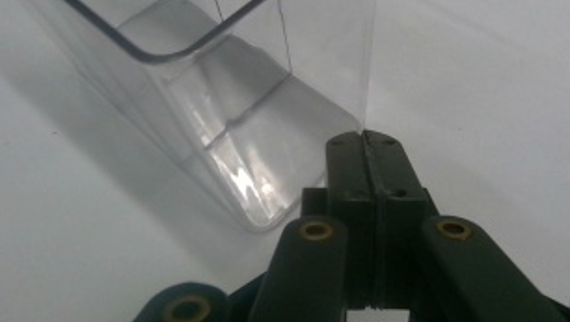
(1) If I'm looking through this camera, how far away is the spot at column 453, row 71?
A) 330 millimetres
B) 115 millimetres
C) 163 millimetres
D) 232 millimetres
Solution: C
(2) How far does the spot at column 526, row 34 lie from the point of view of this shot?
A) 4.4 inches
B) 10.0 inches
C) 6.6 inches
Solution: C
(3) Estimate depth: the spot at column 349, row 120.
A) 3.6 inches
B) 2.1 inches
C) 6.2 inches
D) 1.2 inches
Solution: C
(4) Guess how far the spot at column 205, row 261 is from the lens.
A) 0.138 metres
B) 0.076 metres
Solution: A
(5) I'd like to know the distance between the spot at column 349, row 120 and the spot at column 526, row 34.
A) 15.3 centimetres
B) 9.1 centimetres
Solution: B
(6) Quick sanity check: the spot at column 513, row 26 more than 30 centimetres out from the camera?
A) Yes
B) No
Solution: B
